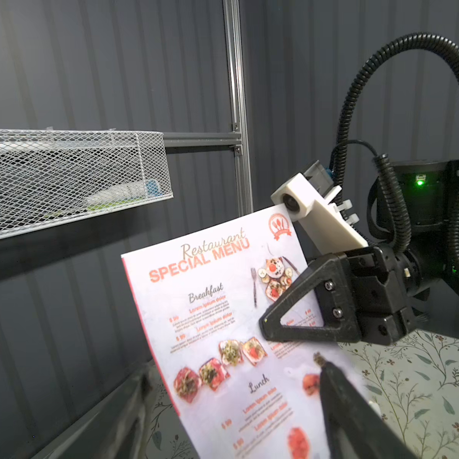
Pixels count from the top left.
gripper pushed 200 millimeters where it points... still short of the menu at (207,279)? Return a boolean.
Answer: False
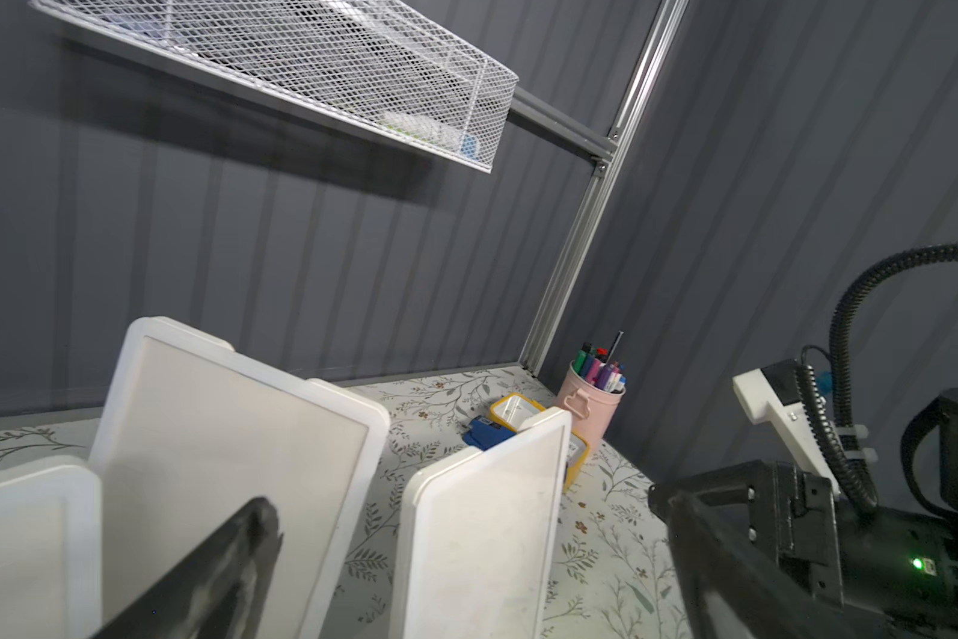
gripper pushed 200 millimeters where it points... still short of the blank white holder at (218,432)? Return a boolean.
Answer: False
